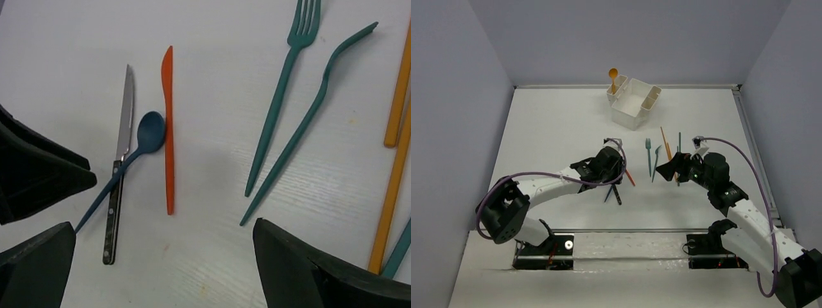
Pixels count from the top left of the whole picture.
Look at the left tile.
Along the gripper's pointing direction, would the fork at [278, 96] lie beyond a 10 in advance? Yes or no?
no
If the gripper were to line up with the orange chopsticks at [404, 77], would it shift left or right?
right
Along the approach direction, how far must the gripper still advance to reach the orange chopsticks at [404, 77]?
I'd say 0.116 m.
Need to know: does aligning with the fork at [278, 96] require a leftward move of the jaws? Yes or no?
no
